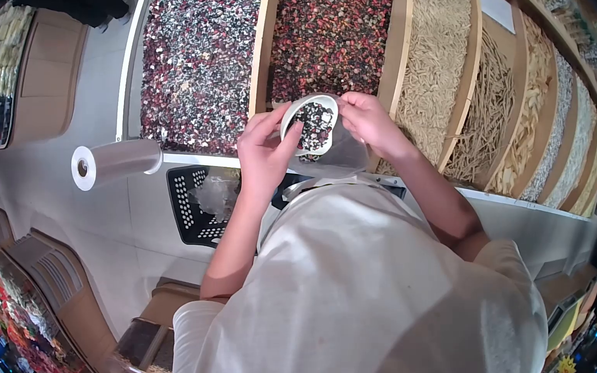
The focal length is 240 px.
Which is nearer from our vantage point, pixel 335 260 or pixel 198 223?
pixel 335 260

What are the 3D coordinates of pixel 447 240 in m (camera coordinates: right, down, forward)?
(0.261, 0.091, 0.345)

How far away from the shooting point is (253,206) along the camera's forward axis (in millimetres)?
349

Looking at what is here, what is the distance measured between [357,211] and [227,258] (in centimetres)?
22.5

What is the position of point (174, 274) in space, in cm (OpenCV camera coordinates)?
(-94.1, 66.5, 153.1)

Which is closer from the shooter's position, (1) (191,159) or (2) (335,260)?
(2) (335,260)

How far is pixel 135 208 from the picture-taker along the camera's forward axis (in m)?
1.405

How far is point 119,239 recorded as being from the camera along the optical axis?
1477 mm

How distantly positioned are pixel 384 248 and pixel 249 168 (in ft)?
0.696

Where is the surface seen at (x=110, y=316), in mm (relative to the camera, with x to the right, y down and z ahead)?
(-1996, 1369, 1630)

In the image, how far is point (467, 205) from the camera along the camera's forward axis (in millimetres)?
340

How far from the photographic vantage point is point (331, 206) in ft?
1.118

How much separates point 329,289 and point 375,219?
12.0 cm

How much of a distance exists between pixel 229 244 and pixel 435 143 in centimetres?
55.3

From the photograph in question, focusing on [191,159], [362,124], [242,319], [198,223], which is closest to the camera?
[242,319]

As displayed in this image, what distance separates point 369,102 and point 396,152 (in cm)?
9.3

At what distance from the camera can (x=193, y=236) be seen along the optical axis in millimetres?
1044

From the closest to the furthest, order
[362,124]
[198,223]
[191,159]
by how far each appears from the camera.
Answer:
[362,124] < [191,159] < [198,223]

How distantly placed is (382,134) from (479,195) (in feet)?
1.752

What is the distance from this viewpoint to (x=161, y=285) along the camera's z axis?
1640 millimetres

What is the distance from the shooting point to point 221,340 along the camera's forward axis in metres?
0.215

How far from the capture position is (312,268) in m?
0.269
